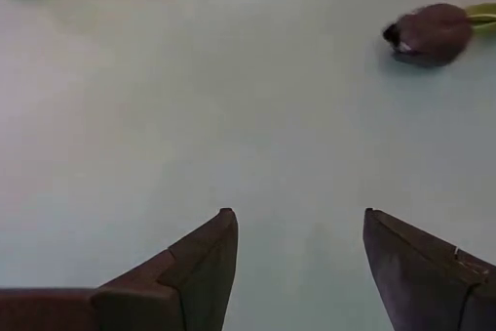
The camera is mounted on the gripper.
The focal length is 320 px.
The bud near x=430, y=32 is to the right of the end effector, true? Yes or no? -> Yes
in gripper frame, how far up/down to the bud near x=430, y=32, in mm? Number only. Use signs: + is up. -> 66
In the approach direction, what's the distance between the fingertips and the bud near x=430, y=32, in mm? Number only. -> 92
